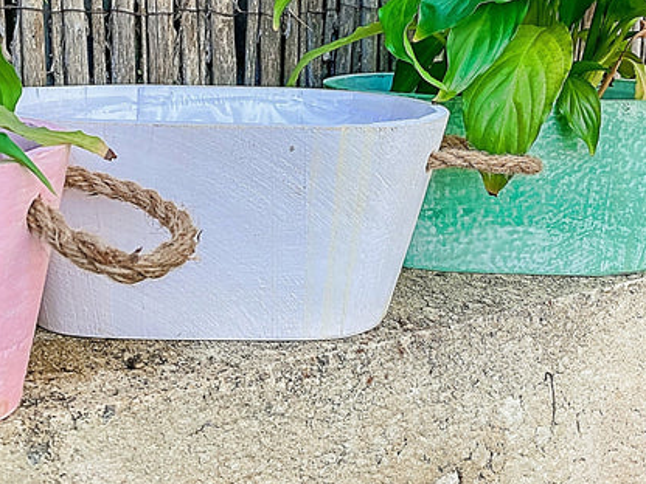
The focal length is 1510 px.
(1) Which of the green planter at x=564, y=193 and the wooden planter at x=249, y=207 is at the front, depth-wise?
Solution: Closer: the wooden planter
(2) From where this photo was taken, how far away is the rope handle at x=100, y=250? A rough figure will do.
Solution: Somewhere near 0.90 metres.
